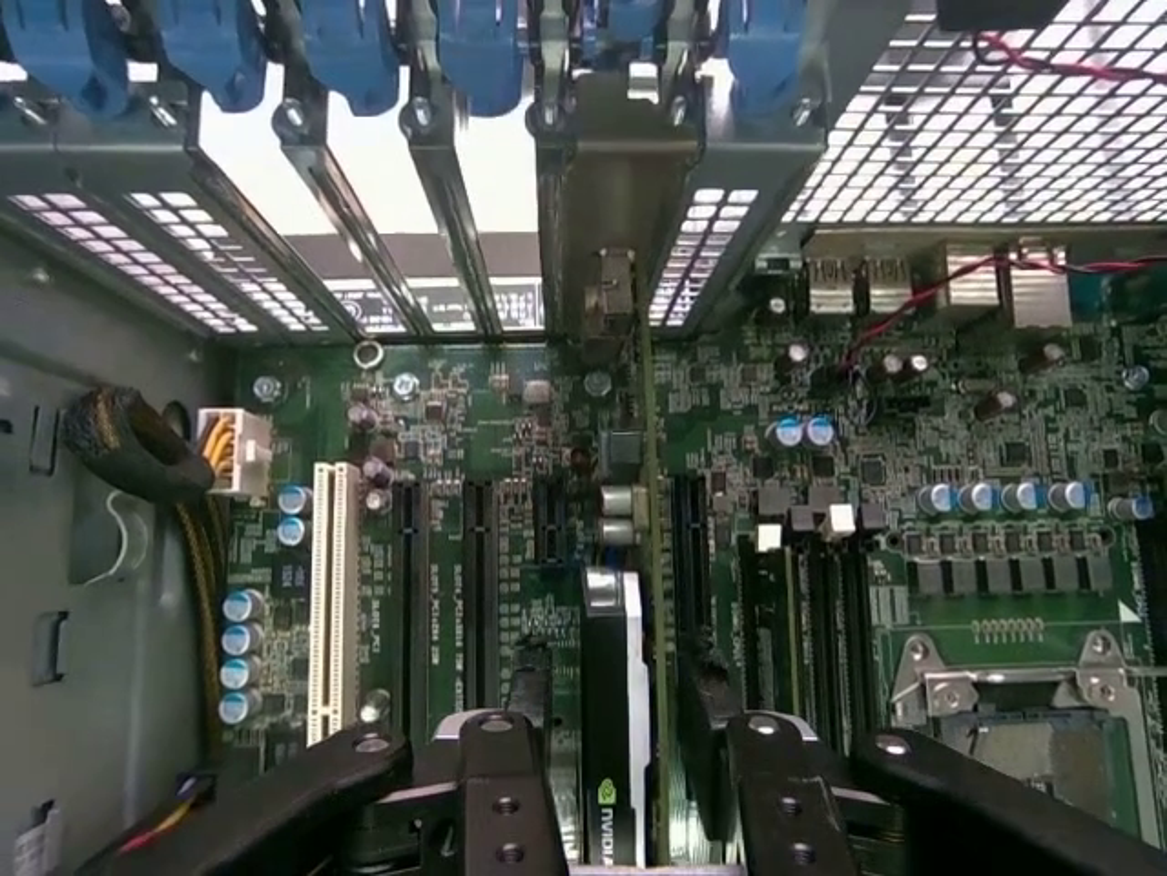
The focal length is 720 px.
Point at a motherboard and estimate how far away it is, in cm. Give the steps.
Location: (905, 533)
Edges: (237, 587), (1155, 587)
Size in pixels = 1155 - 237 = 918 px
Physical size ≈ 27.4 cm
Depth = focal length · physical size / size in pixels = 720 · 27.4 / 918 = 21.5 cm
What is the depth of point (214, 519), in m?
0.20
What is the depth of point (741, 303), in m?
0.22
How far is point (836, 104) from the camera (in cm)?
13.7
